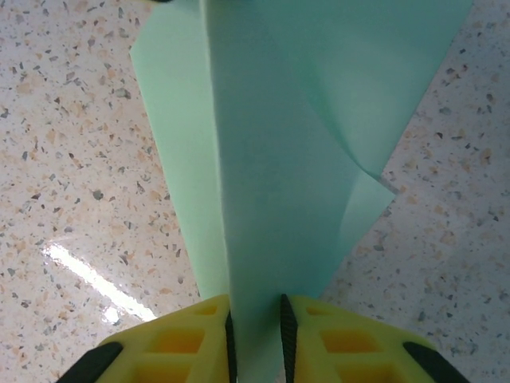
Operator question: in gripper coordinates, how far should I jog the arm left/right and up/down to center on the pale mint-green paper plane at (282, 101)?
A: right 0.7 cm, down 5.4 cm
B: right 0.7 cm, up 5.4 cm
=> B
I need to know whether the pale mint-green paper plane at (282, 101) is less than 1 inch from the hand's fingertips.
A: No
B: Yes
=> A
